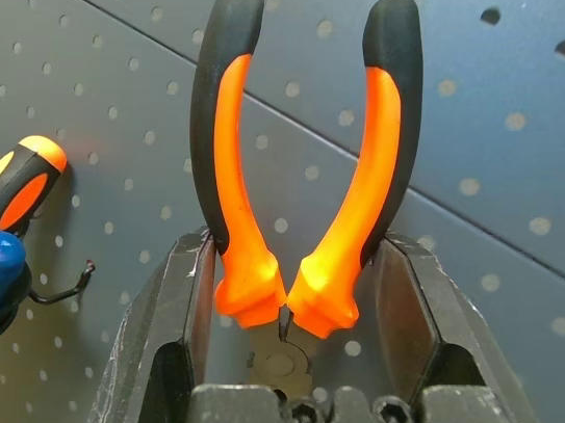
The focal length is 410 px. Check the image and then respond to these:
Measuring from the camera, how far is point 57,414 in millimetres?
212

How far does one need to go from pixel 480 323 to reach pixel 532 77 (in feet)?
0.29

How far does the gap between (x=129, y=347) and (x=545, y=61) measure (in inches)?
5.76

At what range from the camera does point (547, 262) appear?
0.439ft

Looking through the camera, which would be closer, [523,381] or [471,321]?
[471,321]

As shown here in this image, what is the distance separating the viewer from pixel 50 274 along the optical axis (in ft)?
0.68

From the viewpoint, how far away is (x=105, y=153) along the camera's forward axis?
19.3 centimetres

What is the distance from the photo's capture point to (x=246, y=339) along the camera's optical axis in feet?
0.56

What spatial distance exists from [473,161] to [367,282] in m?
0.06

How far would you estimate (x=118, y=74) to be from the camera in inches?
7.42

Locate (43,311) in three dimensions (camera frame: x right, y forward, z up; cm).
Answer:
(-12.9, 21.2, -5.4)

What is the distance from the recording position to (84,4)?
0.19 metres

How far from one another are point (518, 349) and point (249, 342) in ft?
0.32

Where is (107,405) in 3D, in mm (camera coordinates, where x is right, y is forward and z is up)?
(-31, 70, -34)

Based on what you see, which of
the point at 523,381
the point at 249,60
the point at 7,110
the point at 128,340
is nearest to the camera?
the point at 128,340

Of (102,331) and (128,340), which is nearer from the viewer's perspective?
(128,340)

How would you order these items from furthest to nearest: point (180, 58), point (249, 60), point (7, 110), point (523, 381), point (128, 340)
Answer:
point (7, 110) > point (180, 58) > point (523, 381) > point (249, 60) > point (128, 340)

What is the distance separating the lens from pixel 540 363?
0.14 metres

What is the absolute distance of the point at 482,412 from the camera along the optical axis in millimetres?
67

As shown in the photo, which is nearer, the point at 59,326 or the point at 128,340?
the point at 128,340

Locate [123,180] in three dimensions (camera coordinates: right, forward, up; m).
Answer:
(-0.075, 0.190, 0.014)

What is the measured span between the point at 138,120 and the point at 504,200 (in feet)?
0.49

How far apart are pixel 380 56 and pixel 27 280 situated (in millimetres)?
139
